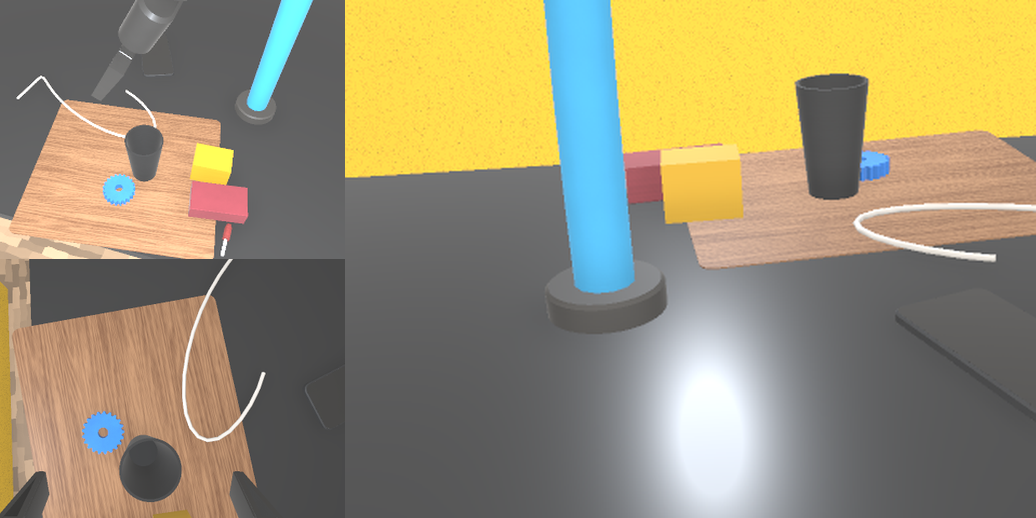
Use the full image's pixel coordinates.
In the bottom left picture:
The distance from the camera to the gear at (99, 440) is 37.6 cm.
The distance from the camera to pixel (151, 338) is 40.9 cm.
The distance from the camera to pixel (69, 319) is 38.8 cm.
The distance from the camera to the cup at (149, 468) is 38.1 cm.
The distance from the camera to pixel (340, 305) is 46.8 cm.
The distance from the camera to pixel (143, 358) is 40.6 cm.
